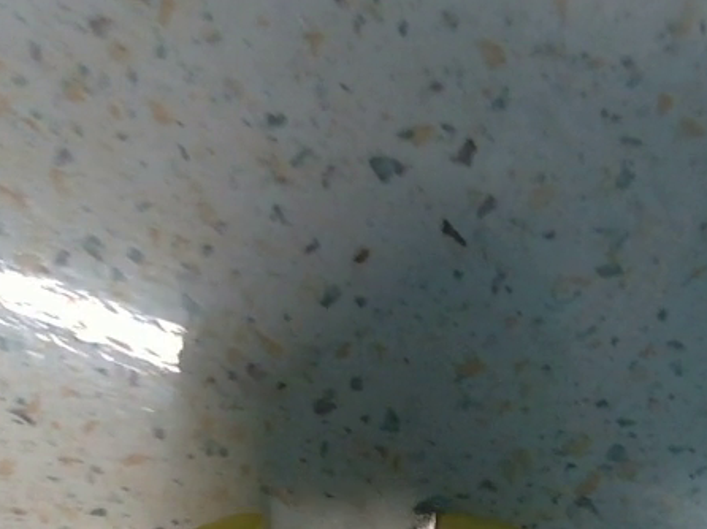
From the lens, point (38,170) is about 81 mm away.
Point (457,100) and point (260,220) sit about 29 mm from each other.
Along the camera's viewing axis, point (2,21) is 76 mm out.
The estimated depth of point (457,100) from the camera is 76 mm.
